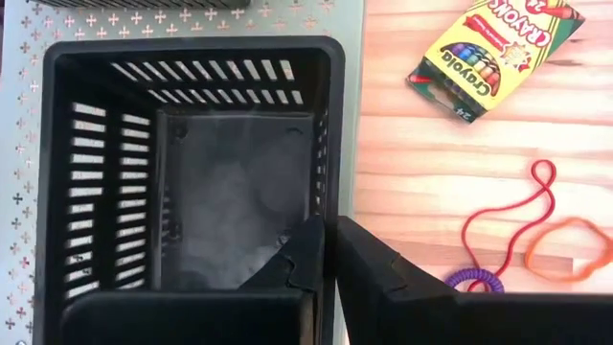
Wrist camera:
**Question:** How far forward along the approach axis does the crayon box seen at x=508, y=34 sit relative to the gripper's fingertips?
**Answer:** 17 centimetres from the fingertips.

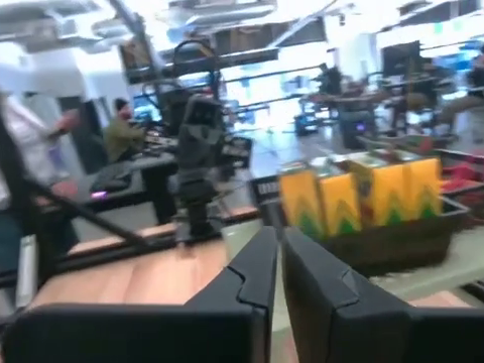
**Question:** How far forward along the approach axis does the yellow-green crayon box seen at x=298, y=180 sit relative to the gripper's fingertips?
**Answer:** 16 centimetres from the fingertips.

